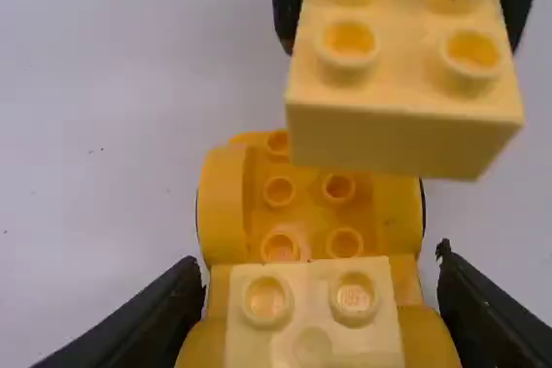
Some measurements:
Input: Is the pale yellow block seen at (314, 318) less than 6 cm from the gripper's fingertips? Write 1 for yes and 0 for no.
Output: 1
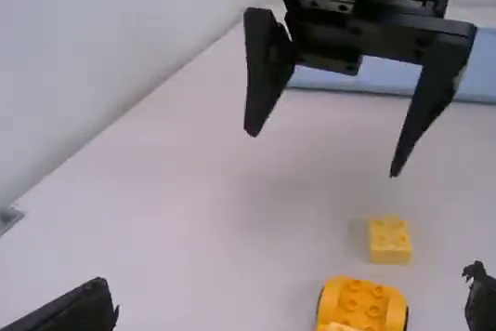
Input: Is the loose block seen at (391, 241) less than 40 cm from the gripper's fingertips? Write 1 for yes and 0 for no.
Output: 1
